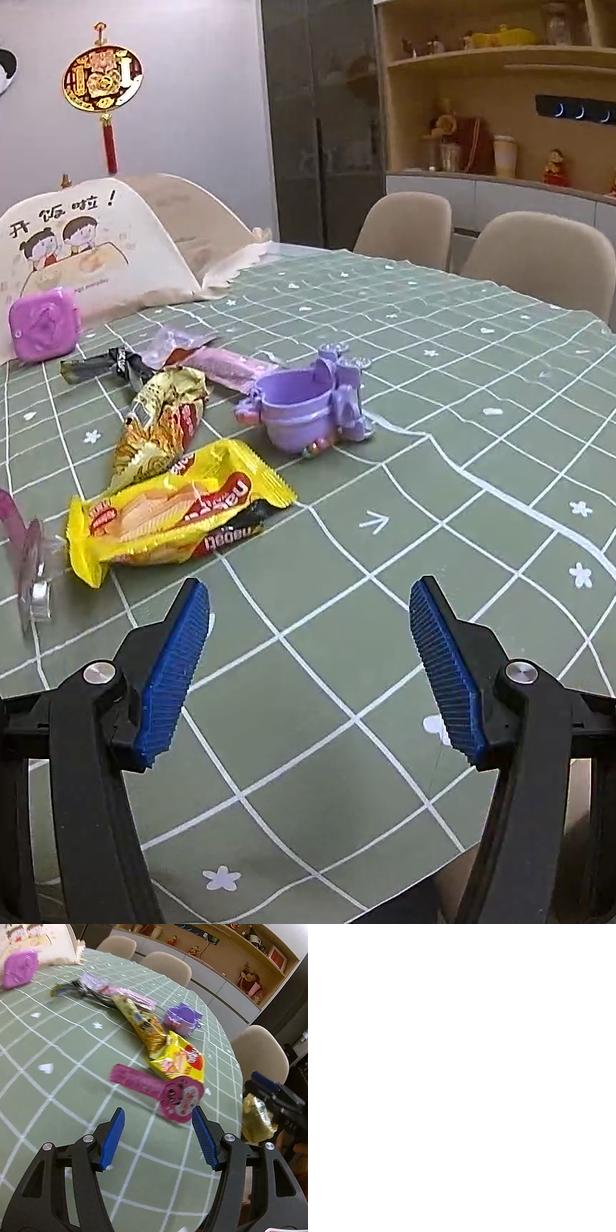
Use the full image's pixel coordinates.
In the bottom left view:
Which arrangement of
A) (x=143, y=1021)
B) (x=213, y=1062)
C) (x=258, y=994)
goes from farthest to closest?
(x=258, y=994)
(x=213, y=1062)
(x=143, y=1021)

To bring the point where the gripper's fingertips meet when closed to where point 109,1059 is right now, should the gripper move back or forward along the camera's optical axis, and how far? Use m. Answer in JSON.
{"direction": "forward", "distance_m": 0.039}

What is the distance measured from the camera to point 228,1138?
0.239 feet

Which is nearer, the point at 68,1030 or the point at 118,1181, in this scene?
the point at 118,1181

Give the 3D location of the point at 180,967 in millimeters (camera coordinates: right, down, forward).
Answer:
(180, -777, 800)

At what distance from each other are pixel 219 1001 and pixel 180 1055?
3.985 ft

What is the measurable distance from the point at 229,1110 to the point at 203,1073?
85mm

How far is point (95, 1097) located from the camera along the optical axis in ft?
0.45

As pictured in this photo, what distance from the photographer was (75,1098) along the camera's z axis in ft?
0.41

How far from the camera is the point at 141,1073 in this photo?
14.2 cm

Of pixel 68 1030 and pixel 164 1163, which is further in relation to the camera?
pixel 68 1030

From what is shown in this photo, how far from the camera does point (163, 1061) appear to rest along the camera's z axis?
18.3 centimetres

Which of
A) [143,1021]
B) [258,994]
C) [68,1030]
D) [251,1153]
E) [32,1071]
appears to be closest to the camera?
[251,1153]

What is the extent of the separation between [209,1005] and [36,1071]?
135.6 centimetres

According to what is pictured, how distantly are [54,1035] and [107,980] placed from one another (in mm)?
247

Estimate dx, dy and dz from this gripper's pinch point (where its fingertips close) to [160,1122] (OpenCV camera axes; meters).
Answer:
(0.004, 0.016, 0.021)

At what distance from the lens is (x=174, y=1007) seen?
269 mm

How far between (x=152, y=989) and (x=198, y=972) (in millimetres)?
949

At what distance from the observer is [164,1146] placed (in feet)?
0.45

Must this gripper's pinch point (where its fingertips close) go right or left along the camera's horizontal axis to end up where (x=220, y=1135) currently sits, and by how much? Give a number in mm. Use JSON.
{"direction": "right", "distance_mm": 39}

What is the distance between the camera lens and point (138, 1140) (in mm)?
130

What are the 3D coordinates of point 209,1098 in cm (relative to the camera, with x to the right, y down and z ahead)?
(8.5, 3.2, 20.9)

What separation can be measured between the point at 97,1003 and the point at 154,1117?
21.5 centimetres

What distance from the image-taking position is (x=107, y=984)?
282 mm

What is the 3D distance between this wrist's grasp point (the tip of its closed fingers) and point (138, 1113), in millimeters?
25

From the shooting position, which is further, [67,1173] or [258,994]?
[258,994]

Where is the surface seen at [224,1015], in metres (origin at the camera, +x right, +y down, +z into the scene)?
(0.647, -0.576, 1.138)
